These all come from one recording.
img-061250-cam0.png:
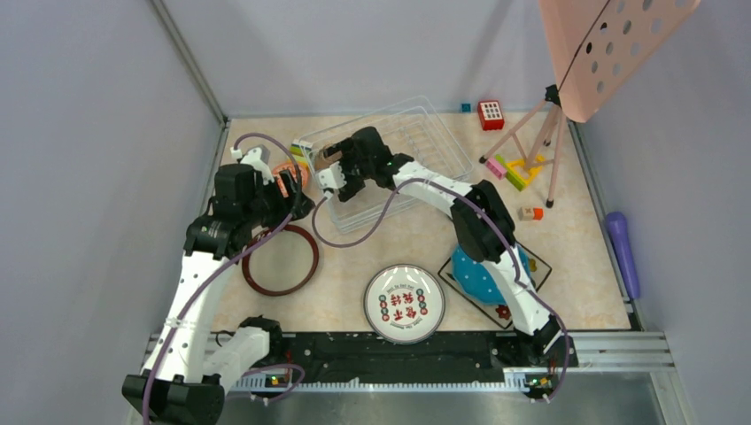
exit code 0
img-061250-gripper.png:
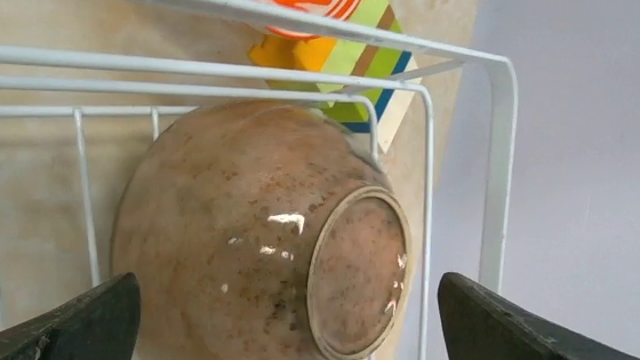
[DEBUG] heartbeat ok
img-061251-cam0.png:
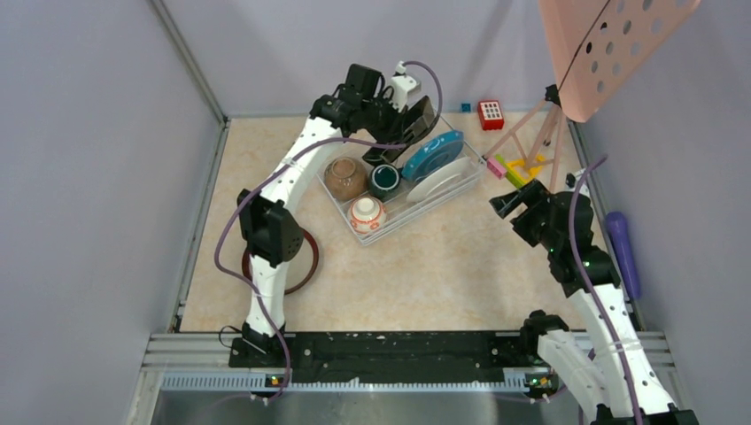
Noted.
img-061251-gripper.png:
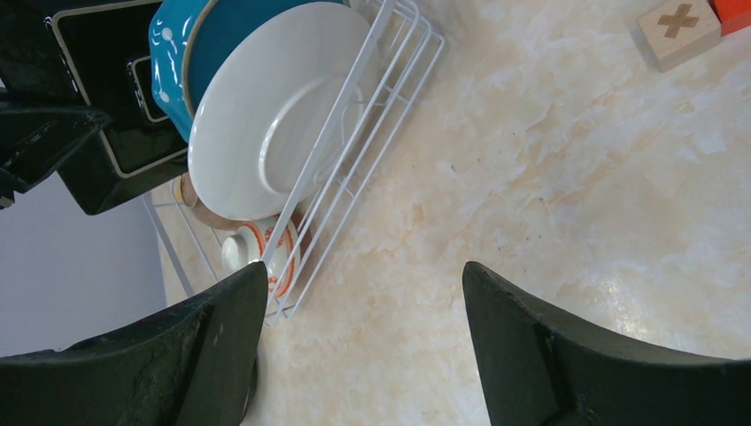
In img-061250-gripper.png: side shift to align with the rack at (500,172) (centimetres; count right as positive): 9.0
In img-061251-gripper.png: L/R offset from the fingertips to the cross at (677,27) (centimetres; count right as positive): 17.7
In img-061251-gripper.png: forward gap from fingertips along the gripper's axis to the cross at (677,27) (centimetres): 14.1
